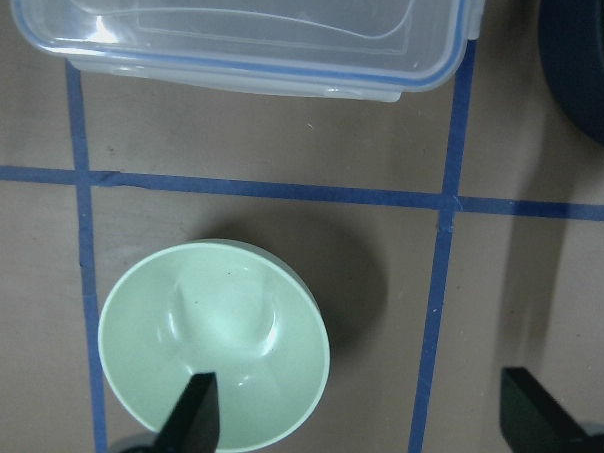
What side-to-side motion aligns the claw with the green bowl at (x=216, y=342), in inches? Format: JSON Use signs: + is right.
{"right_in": -3.4}

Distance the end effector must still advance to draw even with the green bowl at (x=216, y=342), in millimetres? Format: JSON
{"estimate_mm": 156}

